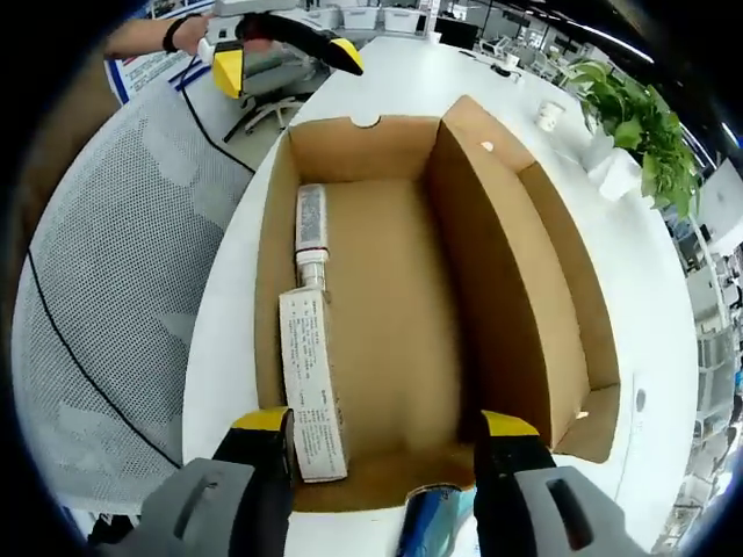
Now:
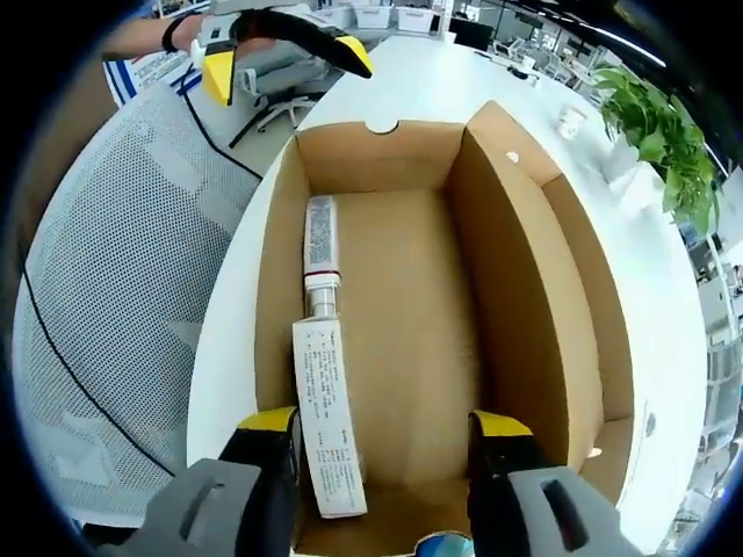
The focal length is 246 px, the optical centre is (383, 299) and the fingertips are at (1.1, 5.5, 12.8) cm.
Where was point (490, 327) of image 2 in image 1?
[469, 302]
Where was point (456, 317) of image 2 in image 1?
[437, 297]
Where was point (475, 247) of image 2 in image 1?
[451, 228]
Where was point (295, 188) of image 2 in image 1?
[288, 176]
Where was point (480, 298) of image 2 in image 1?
[459, 279]
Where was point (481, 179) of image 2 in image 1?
[455, 167]
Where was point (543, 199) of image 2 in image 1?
[519, 185]
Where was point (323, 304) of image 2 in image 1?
[313, 277]
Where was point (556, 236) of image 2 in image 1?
[532, 219]
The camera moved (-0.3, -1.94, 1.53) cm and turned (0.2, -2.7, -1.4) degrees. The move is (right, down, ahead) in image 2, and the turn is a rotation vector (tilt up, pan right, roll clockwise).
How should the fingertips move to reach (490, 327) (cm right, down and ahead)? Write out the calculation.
Same point in image 1: (469, 302)
Lens distortion: too large to triangulate
Depth by eye ≈ 18.2 cm
Right of the camera ≈ 8.5 cm
Down from the camera ≈ 2.2 cm
From the fingertips = (right, down, depth) - fingertips = (8.5, 2.2, 18.2) - (1.1, 5.5, 12.8) = (7.4, -3.3, 5.4) cm
Between the fingers? no
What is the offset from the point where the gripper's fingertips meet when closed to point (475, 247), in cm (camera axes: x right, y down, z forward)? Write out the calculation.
Same point in image 1: (451, 228)
Lens distortion: too large to triangulate
Depth by eye ≈ 19.8 cm
Right of the camera ≈ 7.9 cm
Down from the camera ≈ -4.5 cm
From the fingertips = (right, down, depth) - fingertips = (7.9, -4.5, 19.8) - (1.1, 5.5, 12.8) = (6.8, -10.0, 7.0) cm
Between the fingers? no
